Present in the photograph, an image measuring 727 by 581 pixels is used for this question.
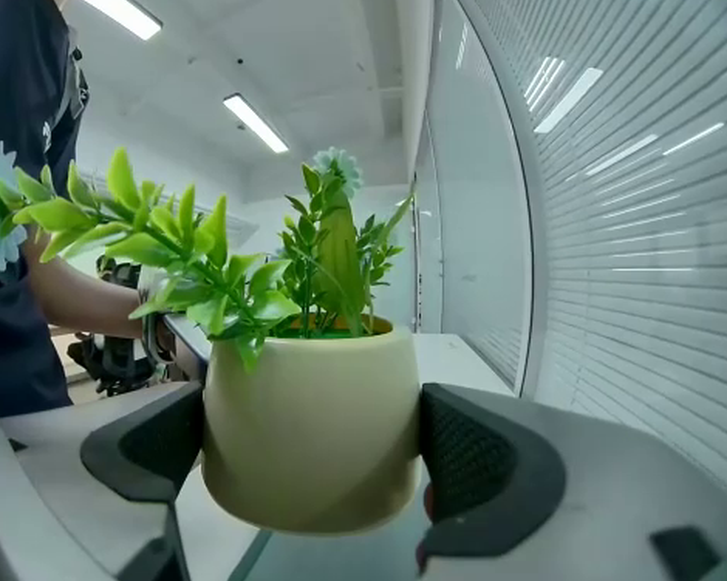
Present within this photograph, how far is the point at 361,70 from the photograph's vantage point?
1883 mm

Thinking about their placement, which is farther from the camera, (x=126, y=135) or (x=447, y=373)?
(x=126, y=135)

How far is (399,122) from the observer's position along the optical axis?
2.982m

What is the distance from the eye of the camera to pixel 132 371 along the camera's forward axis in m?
1.143

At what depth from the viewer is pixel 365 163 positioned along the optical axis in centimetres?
351.6

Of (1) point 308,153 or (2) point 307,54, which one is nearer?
(2) point 307,54

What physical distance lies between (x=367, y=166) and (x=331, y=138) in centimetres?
73.6

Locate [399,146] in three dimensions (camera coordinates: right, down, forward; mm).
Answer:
(655, -2276, 3388)

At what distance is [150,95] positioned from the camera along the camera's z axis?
1432 mm

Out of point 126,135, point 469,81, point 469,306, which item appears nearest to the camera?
point 469,81

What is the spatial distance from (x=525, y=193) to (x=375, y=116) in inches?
124.58

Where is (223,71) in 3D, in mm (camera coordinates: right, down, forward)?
(-1275, -2164, 1467)

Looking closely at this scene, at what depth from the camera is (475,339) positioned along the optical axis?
1.002m

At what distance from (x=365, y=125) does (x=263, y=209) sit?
2.320 metres

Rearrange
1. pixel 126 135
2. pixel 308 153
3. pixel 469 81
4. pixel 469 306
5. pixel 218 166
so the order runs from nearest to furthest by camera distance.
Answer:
pixel 469 81
pixel 469 306
pixel 126 135
pixel 218 166
pixel 308 153

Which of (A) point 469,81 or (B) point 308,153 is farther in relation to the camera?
(B) point 308,153

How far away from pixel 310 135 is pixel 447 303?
3.233 metres

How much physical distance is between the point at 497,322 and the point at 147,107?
12.638ft

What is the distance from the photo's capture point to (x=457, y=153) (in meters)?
1.035

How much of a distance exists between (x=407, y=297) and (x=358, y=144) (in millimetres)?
2639

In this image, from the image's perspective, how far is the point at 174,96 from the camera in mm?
1608

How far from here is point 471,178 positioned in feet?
3.008

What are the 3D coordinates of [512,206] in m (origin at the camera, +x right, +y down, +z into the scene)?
(0.430, -0.226, 0.608)
